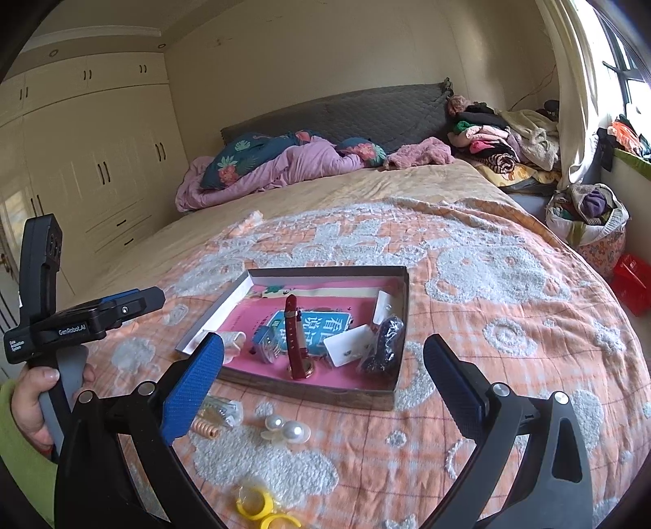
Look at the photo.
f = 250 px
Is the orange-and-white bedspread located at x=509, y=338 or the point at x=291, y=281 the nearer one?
The orange-and-white bedspread located at x=509, y=338.
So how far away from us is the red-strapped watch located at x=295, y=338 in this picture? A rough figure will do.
27cm.
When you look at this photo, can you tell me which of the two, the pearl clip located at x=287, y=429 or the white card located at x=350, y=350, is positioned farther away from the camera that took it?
The white card.
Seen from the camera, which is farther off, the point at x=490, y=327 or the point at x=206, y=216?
The point at x=206, y=216.
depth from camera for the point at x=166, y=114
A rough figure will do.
209cm.
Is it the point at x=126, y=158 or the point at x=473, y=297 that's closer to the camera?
The point at x=473, y=297.
